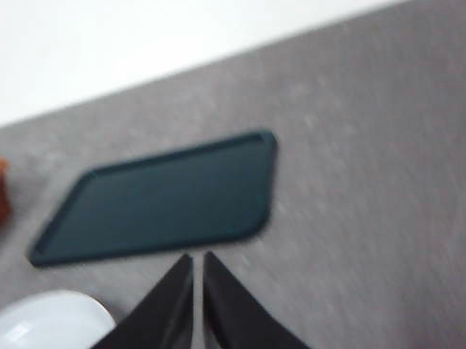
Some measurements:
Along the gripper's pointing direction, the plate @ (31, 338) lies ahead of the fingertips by 17.9 centimetres.
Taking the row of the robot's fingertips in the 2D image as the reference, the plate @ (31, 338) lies below it.
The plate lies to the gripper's left.
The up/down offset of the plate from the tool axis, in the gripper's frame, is 19.4 centimetres down.
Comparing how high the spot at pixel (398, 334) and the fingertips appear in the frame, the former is lower.
